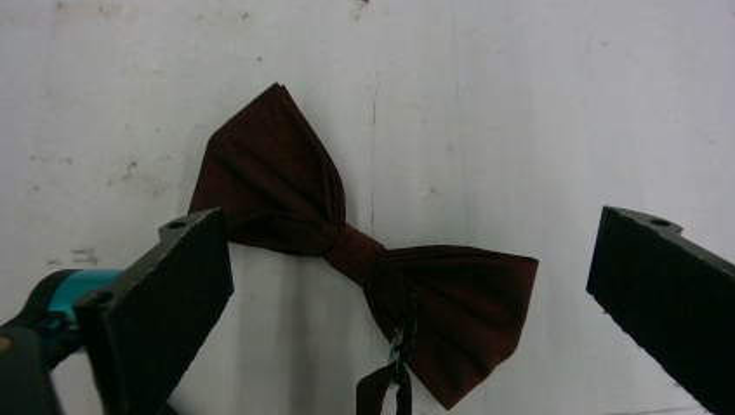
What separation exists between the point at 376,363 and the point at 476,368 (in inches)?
1.34

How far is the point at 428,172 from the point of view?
143mm

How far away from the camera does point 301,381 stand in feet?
0.409

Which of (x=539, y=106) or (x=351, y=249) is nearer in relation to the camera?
(x=351, y=249)

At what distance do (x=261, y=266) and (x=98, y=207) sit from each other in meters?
0.060

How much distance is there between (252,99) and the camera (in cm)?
14.2

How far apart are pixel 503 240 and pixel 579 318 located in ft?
0.132

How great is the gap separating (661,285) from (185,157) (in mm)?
141

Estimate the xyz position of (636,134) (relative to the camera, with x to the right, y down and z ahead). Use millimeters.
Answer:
(113, -31, 156)

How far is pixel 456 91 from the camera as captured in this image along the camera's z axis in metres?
0.152

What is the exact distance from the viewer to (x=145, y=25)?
0.473 feet

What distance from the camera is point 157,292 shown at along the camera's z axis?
6.2 cm

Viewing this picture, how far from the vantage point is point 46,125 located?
0.133 m

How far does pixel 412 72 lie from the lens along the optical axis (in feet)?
0.496

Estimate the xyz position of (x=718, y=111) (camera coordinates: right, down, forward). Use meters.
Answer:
(0.153, -0.042, 0.163)

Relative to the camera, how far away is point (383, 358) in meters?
0.129

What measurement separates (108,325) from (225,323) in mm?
79

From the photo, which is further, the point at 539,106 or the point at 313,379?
the point at 539,106

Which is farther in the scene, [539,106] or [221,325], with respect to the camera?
[539,106]

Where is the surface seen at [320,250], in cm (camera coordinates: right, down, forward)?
(-1.6, 1.5, 12.9)

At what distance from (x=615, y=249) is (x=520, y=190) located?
0.209ft
